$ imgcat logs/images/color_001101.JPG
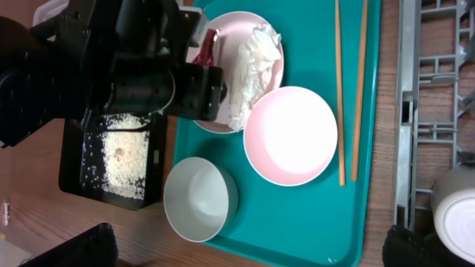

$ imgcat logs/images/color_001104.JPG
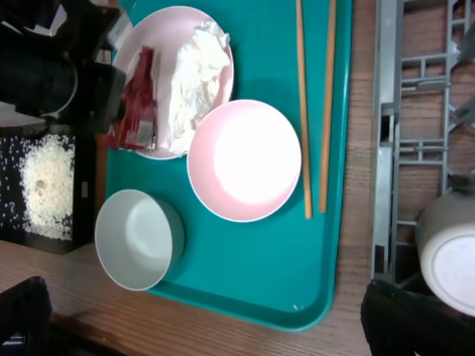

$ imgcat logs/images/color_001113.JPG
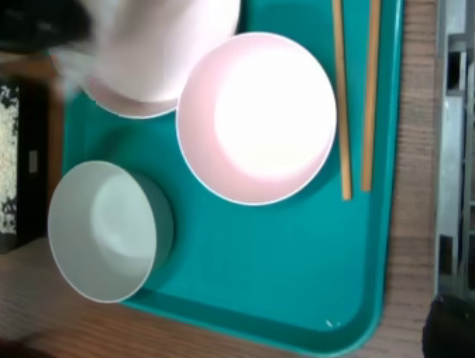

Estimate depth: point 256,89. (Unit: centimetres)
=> 35.2 cm.
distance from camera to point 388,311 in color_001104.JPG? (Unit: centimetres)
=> 8.7 cm.
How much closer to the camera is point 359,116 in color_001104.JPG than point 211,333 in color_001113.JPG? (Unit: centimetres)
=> 7.6 cm.
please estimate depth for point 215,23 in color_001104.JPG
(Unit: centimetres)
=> 35.4 cm.
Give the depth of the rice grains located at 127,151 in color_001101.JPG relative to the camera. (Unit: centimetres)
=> 55.1 cm.
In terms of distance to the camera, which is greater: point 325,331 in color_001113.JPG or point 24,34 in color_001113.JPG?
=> Point 325,331 in color_001113.JPG.
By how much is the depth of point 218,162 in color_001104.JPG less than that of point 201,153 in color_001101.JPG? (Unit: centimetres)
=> 9.3 cm.
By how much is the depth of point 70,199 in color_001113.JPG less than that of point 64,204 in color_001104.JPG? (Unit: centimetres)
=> 7.3 cm.
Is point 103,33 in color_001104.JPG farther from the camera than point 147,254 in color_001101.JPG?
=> No.
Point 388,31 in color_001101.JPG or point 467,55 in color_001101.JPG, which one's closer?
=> Point 467,55 in color_001101.JPG.
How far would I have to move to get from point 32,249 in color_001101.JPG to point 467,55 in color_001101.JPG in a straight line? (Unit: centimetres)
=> 95.9 cm.
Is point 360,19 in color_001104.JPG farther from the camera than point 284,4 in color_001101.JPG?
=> No.
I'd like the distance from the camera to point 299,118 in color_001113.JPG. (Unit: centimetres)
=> 34.4 cm.
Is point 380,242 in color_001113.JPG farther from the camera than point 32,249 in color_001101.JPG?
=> No.
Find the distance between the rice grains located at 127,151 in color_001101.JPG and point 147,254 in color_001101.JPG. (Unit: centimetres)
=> 19.6 cm.
